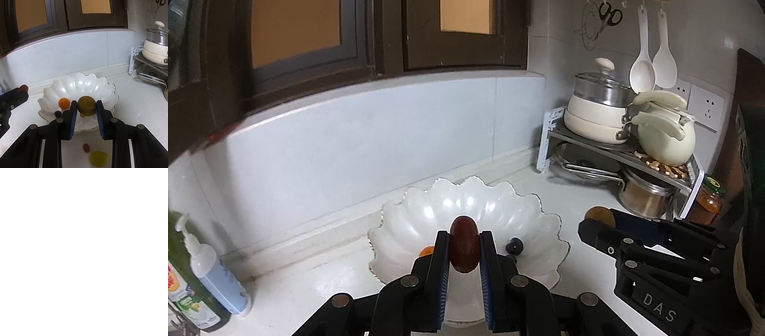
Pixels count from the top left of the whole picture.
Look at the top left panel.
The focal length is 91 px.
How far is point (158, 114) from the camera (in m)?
0.248
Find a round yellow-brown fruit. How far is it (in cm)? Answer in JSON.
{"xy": [87, 105], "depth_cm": 11.0}
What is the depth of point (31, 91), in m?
0.426
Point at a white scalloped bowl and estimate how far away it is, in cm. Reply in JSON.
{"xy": [79, 84], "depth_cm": 41.6}
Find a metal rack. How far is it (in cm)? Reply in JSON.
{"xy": [159, 68], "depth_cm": 28.4}
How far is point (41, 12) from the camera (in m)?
0.371
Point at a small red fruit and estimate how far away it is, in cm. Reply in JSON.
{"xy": [86, 147], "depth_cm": 20.1}
